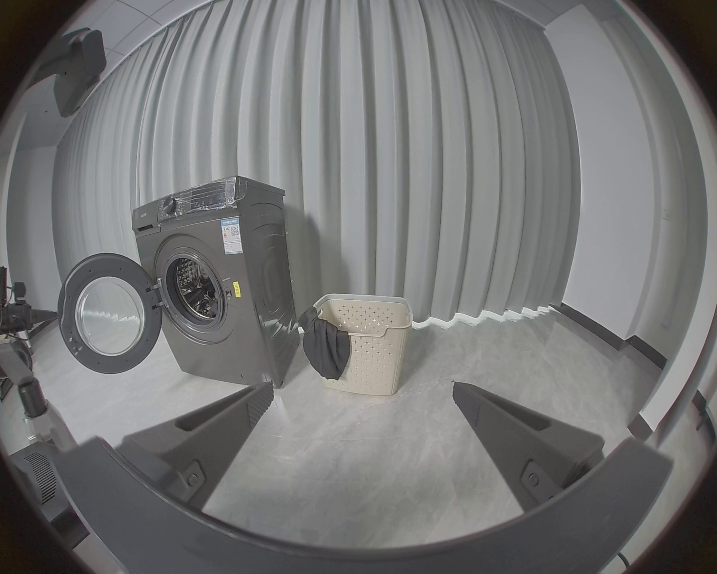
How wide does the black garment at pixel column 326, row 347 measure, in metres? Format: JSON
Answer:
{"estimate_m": 0.199}
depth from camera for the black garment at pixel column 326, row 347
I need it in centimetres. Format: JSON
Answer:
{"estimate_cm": 63.8}
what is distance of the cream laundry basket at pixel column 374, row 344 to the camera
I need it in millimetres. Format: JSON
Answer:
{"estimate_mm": 666}
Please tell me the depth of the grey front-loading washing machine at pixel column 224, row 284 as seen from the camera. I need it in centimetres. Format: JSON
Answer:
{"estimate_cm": 59.4}
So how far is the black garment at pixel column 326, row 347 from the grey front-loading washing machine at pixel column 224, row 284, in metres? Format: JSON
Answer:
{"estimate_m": 0.417}
